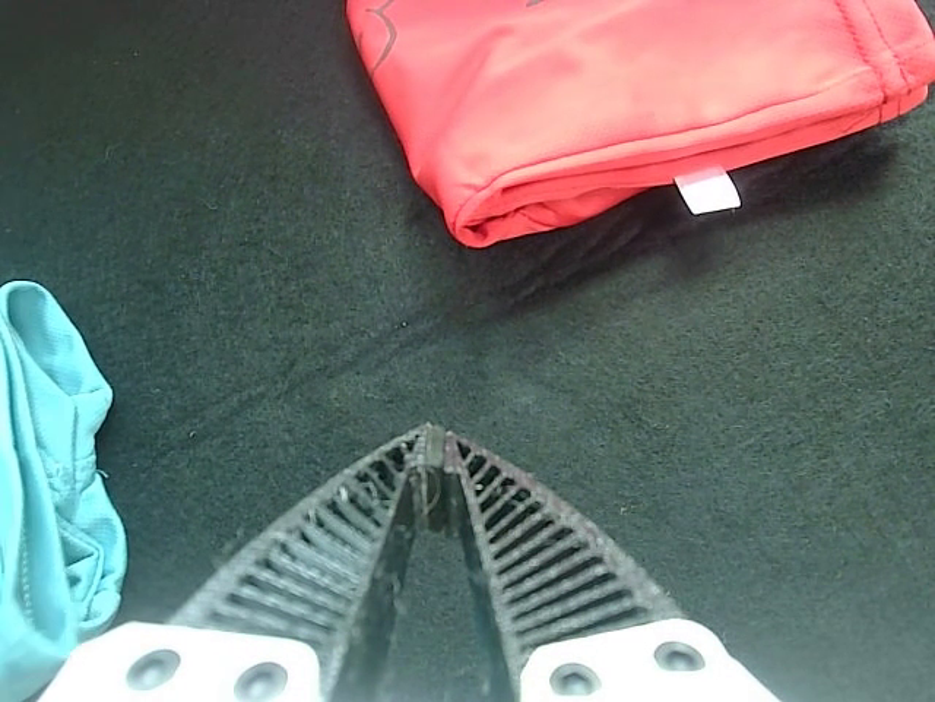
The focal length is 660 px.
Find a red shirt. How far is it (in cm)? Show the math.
Location: (614, 103)
Edges: (390, 124), (881, 124)
Apparent span = 881 - 390 = 491 px
Physical span ≈ 14.9 cm
Distance from the camera = focal length · physical span / apparent span = 660 · 14.9 / 491 = 20.0 cm
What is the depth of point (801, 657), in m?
0.170
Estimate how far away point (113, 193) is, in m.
0.252
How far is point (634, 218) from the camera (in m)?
0.213
